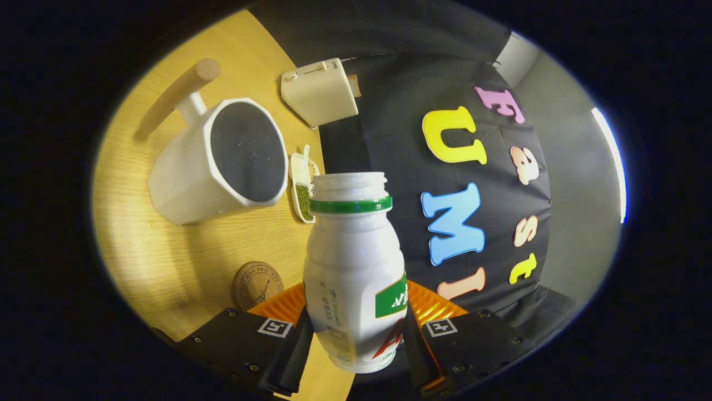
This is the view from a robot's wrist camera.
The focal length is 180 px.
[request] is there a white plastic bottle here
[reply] yep
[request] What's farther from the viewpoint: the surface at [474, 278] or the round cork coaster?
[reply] That would be the surface at [474, 278].
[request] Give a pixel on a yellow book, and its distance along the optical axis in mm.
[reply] This image doesn't seem to have a yellow book in it.
